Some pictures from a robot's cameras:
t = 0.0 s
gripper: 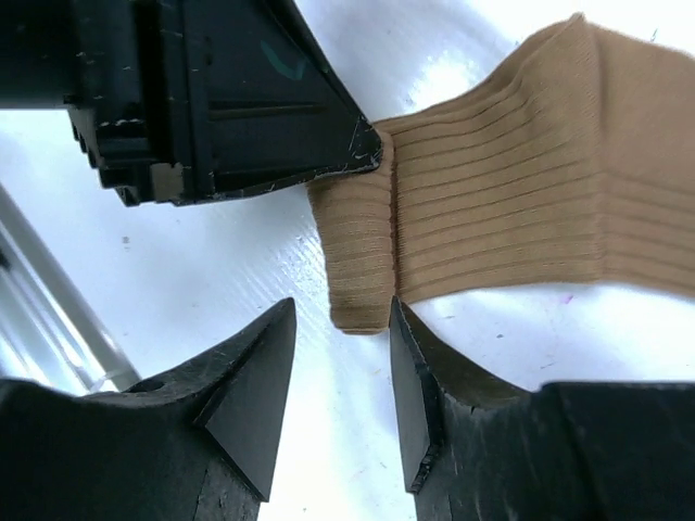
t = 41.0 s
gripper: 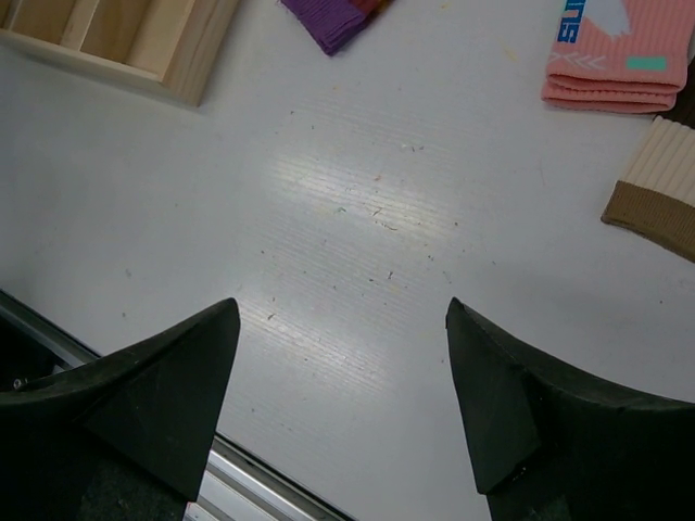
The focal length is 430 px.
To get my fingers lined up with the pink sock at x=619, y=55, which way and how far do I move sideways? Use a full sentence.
Seen from the wrist camera, the pink sock at x=619, y=55 is offset from the fingertips by 17.7cm to the right.
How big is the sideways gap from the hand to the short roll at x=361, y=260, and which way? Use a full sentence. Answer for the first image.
The off-center distance of the short roll at x=361, y=260 from the gripper centerline is 0.7cm to the right.
